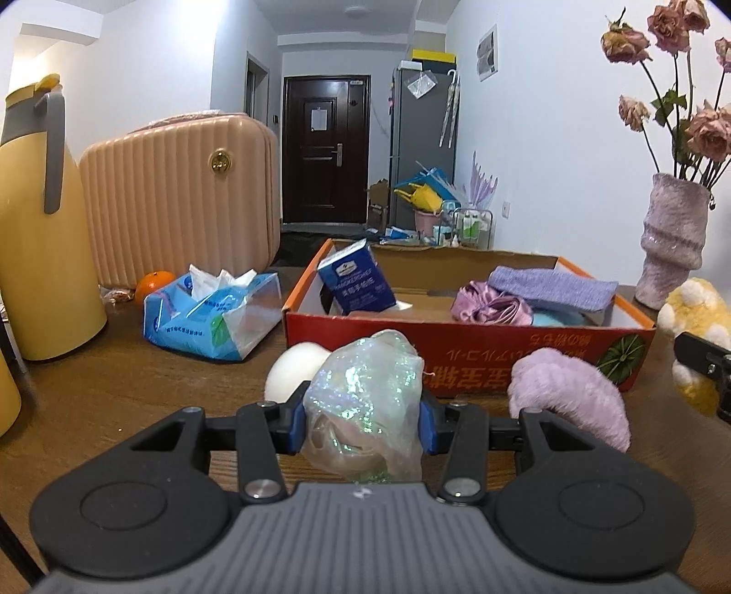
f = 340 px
- depth separation the pink ribbed case at pixel (182, 196) to pixel (449, 145): 229 centimetres.
- the wooden table at pixel (136, 392) distance from the open blue wipes packet at pixel (209, 315): 10 centimetres.
- the pink ribbed case at pixel (182, 196)–the crumpled iridescent plastic bag at pixel (365, 402) distance: 38 centimetres.
- the crumpled iridescent plastic bag at pixel (365, 402) depth: 12 centimetres.
- real distance the cardboard box at pixel (479, 361) to the blue tissue pack at pixel (356, 283): 15 centimetres.
- the blue tissue pack at pixel (356, 283) depth (from camera): 34 centimetres.
- pixel (315, 98) distance from viewpoint: 393 centimetres.
